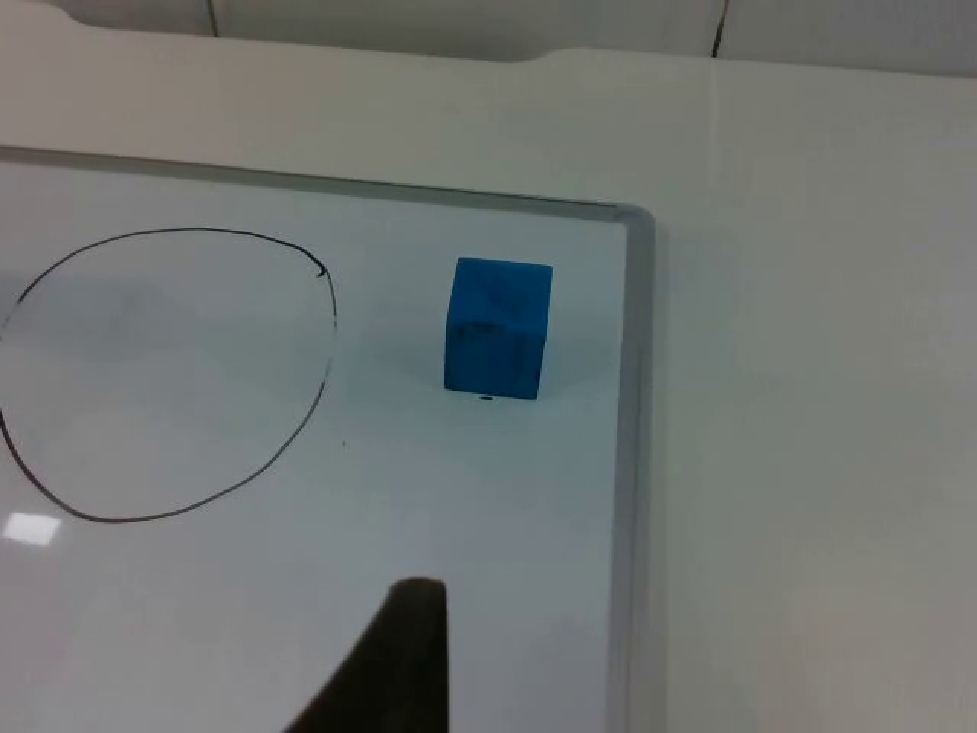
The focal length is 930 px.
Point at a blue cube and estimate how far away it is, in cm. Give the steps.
Pixel: (496, 327)
Opposite edges: (488, 396), (504, 261)
Apparent size = √((504 - 488)² + (396 - 261)²) = 136 px
True size ≈ 7.0 cm
Distance from the camera = focal length × true size / apparent size = 930 × 7.0 / 136 = 47.9 cm
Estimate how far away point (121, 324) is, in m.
0.51
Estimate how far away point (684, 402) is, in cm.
48.5
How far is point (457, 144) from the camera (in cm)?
62.9
